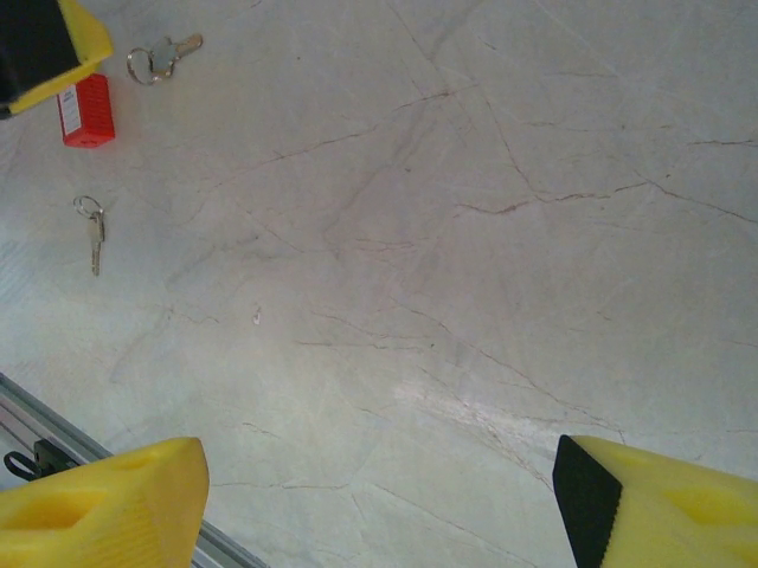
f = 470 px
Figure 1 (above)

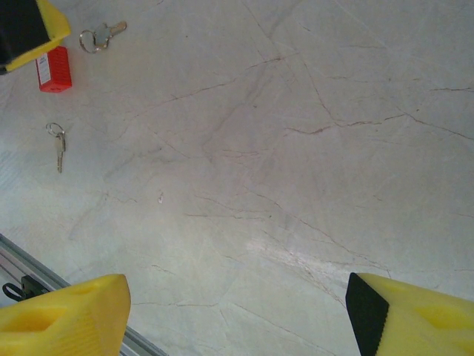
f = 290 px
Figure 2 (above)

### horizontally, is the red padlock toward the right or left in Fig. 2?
Left

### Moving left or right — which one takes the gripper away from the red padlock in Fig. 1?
Right

